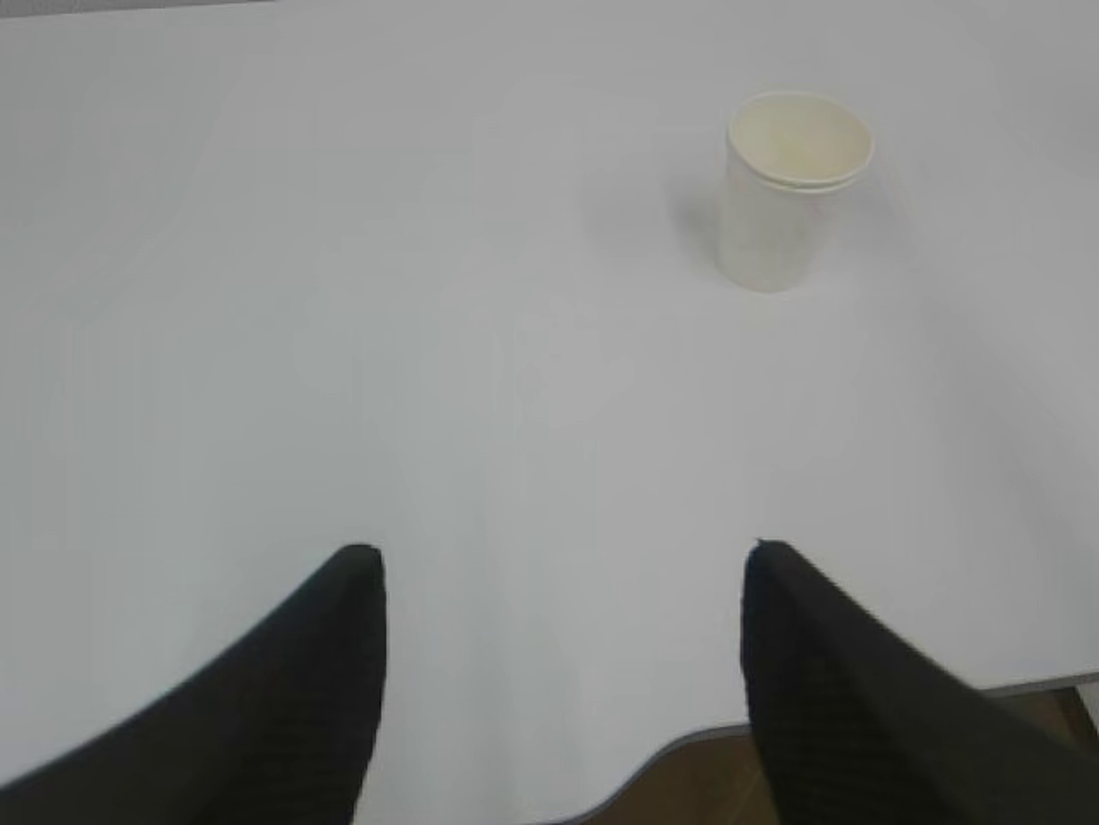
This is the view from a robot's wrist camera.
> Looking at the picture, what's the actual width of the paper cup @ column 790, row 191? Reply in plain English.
The paper cup @ column 790, row 191 is approximately 6 centimeters in width.
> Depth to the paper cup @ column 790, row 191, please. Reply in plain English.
From where the picture was taken, the paper cup @ column 790, row 191 is about 41 centimeters away.
